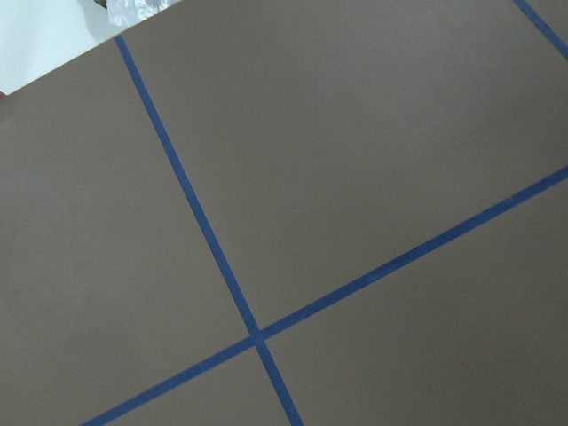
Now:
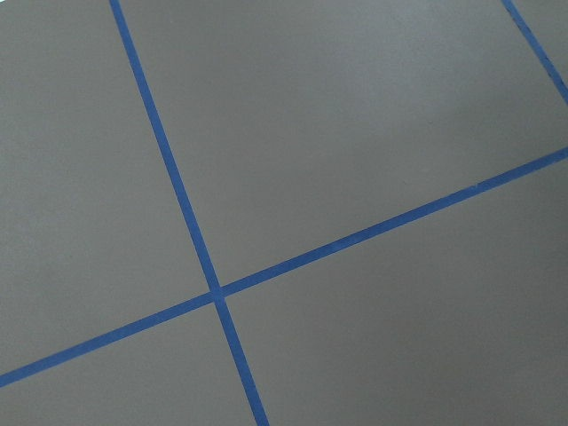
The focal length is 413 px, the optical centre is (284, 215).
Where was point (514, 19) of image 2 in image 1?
[530, 19]
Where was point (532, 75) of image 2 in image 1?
[558, 74]
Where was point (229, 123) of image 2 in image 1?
[251, 166]
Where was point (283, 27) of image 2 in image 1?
[293, 64]
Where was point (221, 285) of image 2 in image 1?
[260, 328]
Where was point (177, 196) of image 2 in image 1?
[209, 244]
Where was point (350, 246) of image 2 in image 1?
[385, 276]
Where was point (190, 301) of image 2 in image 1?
[232, 347]
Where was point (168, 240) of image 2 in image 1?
[204, 289]
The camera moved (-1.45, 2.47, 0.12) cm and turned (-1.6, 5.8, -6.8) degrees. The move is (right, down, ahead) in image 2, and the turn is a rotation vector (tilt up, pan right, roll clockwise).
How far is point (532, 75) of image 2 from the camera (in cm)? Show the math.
In image 1: (558, 74)
Lens distortion: small
Corrected for the turn = (558, 74) rotated by (1.6, -5.8, 6.8) degrees = (518, 99)
Shift in y = 99 - 75 = 24 px
Pixels from centre = 99 - 215 = -116 px
Depth = (focal length · move down - pixels from centre · move ahead) / shift = (413 · 2.47 - (-116) · 0.12) / 24 = (1020.11 - (-13.92)) / 24 = 1034.03 / 24 = 43.1 cm
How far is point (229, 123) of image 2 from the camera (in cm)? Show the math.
In image 1: (251, 166)
Lens distortion: small
Corrected for the turn = (251, 166) rotated by (1.6, -5.8, 6.8) degrees = (215, 147)
Shift in y = 147 - 123 = 24 px
Pixels from centre = 147 - 215 = -68 px
Depth = (focal length · move down - pixels from centre · move ahead) / shift = (413 · 2.47 - (-68) · 0.12) / 24 = (1020.11 - (-8.16)) / 24 = 1028.27 / 24 = 42.8 cm
